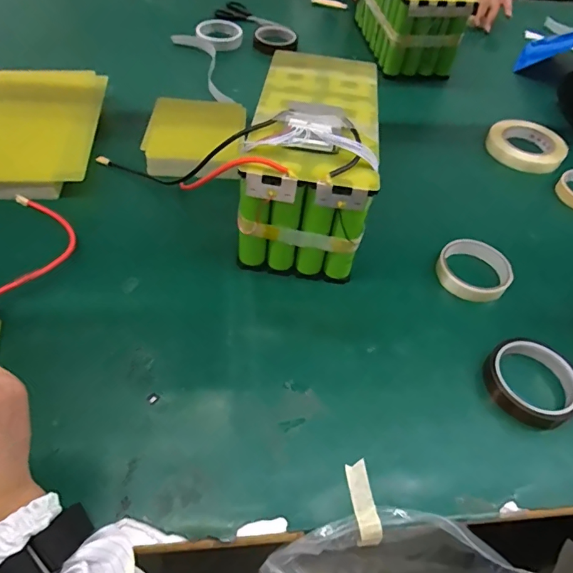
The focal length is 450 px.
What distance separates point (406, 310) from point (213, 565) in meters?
0.35

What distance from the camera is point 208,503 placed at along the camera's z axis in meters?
0.38

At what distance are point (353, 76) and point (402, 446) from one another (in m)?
0.45

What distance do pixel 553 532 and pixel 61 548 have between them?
68.6 cm

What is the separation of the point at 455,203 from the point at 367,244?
0.644ft

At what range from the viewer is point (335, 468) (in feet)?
1.31

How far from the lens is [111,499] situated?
366 millimetres

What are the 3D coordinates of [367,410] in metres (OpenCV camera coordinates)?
(0.079, 0.122, 0.439)

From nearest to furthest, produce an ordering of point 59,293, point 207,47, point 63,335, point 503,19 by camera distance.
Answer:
point 63,335 < point 59,293 < point 207,47 < point 503,19

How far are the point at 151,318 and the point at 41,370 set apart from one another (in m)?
0.12

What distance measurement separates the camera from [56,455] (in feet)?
1.27

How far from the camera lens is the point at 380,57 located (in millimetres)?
896

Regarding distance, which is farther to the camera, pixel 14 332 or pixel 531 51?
pixel 531 51

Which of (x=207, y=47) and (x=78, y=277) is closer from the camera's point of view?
(x=78, y=277)

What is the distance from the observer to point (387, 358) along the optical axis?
480 mm

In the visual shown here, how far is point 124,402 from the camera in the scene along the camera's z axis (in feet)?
1.38

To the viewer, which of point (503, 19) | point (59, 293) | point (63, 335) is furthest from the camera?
point (503, 19)

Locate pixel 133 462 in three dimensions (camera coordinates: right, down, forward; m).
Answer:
(-0.132, 0.152, 0.387)

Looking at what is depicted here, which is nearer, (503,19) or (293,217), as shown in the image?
(293,217)

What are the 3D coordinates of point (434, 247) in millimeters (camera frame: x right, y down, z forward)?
(196, -51, 592)

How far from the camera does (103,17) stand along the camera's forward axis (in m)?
1.17

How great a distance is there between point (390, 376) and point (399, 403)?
0.03m

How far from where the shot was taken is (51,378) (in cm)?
43.1
